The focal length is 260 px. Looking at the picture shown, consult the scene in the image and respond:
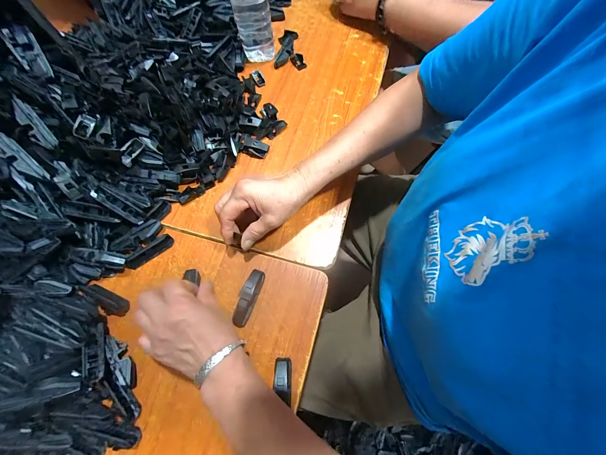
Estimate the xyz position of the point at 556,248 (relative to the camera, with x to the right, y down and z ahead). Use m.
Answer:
(0.164, 0.014, 0.166)

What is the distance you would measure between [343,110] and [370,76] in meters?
0.100

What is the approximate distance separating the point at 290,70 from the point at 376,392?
0.591 metres

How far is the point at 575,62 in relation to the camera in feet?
0.556

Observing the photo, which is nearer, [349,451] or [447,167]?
[447,167]

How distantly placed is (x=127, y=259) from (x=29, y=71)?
29.9cm

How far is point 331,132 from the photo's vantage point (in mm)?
452

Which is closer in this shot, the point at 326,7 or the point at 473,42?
the point at 473,42

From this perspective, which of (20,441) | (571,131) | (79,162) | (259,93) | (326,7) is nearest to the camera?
(571,131)

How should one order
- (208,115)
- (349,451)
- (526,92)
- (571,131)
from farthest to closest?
1. (349,451)
2. (208,115)
3. (526,92)
4. (571,131)

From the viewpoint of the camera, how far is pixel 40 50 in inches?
14.47

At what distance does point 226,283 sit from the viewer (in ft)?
1.212

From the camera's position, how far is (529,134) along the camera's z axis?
18.6 centimetres

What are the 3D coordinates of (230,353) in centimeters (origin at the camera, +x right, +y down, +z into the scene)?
(-7.8, 13.5, 27.5)

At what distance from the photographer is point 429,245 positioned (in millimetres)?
267

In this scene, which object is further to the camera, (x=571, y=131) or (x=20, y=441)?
(x=20, y=441)

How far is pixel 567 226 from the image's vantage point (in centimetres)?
16.3

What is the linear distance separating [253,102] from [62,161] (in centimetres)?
31.1

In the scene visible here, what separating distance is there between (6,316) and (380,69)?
0.686m

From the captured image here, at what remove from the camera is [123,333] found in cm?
35.4

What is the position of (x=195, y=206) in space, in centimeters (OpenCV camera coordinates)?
(-17.4, -3.3, 41.4)

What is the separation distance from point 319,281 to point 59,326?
32.4cm

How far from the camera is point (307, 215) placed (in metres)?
0.396
